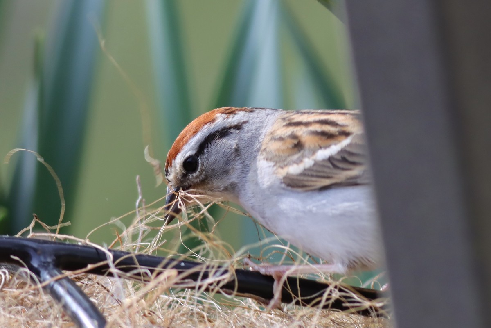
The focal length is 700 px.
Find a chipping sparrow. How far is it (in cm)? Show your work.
Location: (284, 178)
Edge pixels: (181, 132), (375, 216)
Size in pixels = sqrt((375 - 181)^2 + (216 - 132)^2) = 211 px
Actual size ≈ 5.6 cm
Distance = focal length * actual size / size in pixels = 700 * 5.6 / 211 = 18.6 cm
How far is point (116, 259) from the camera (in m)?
0.147
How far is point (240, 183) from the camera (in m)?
0.194
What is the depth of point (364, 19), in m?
0.097
